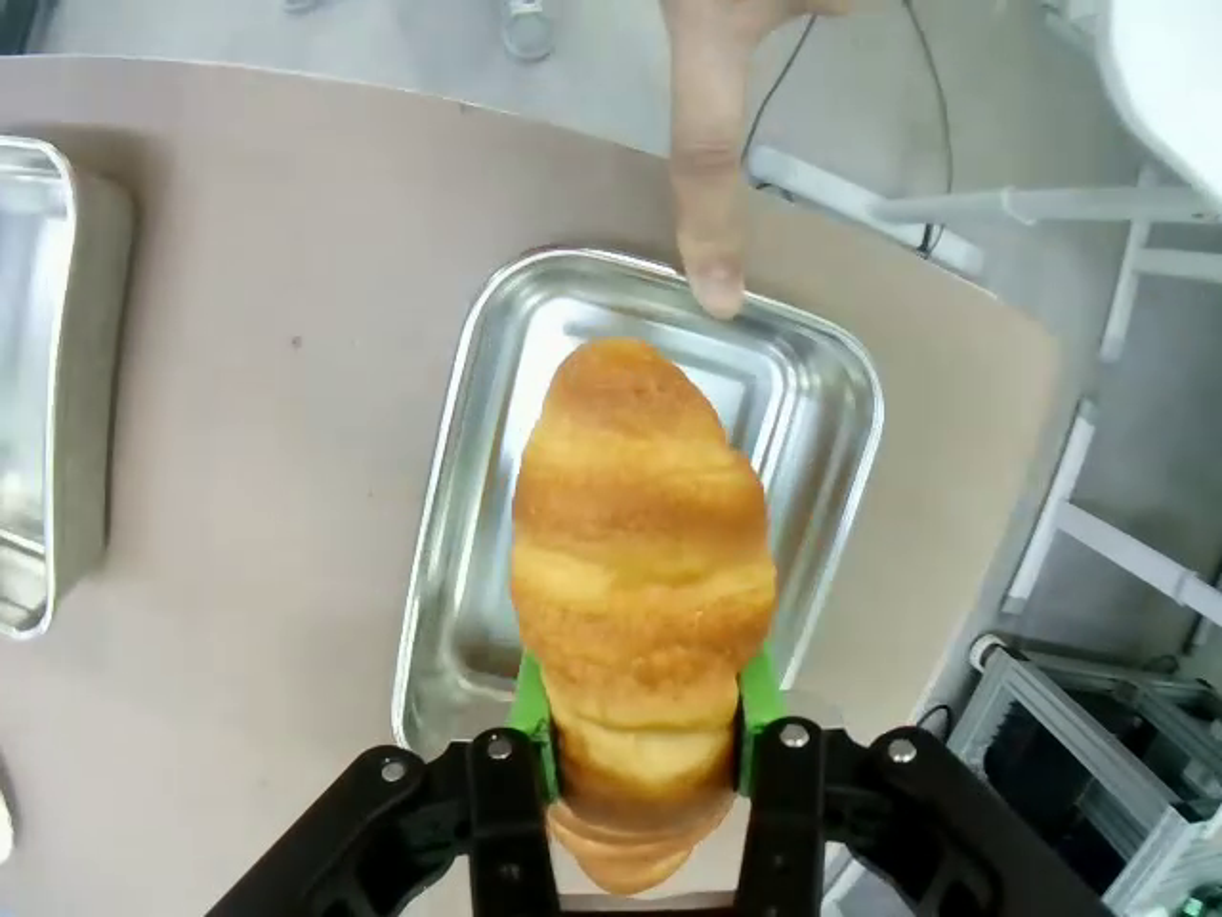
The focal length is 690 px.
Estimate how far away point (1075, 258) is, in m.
1.120
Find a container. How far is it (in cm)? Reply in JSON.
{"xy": [791, 383], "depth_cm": 24.4}
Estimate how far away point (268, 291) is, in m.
0.222
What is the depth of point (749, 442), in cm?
25.4
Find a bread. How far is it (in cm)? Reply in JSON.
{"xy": [642, 581], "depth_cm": 10.5}
